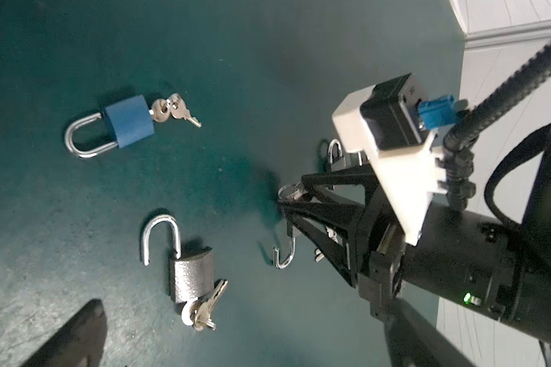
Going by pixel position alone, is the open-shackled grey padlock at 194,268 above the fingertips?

Yes.

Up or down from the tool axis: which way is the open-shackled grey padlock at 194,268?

Down.

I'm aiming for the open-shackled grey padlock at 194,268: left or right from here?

Left.

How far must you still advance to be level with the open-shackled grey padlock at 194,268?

9.9 centimeters.

